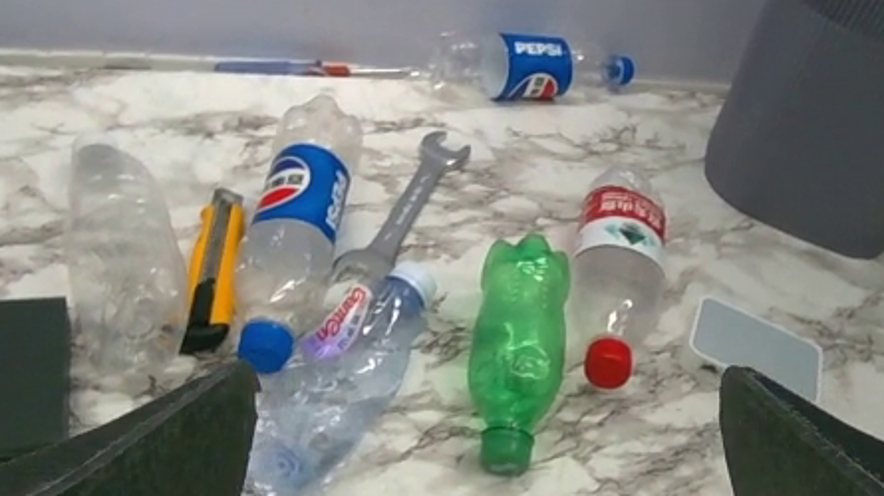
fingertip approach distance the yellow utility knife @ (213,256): 25.9 centimeters
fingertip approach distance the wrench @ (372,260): 29.2 centimeters
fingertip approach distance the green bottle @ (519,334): 20.6 centimeters
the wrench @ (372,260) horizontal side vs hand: left
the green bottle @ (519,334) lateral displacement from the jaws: right: 0.5 centimeters
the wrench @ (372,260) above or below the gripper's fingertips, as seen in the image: above
